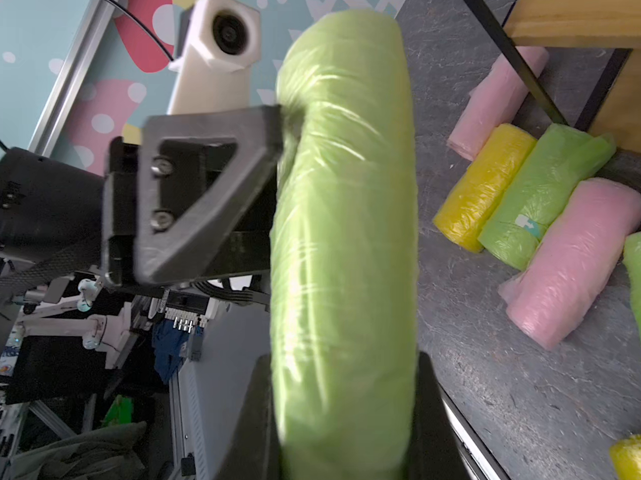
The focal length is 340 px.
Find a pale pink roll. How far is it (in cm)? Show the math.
Pixel: (549, 296)
Endpoints: (521, 329), (629, 188)
Span in pixels = √((629 - 521)² + (329 - 188)²) = 178 px
Actual span ≈ 14.0 cm
Distance from the camera = focal length · actual span / span in pixels = 340 · 14.0 / 178 = 26.7 cm
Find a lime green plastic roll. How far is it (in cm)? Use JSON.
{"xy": [354, 166], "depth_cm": 8.3}
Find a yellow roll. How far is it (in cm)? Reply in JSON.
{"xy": [468, 207], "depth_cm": 37.4}
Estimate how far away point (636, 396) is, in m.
0.262
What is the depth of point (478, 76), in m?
0.473
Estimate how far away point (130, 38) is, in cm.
52.9
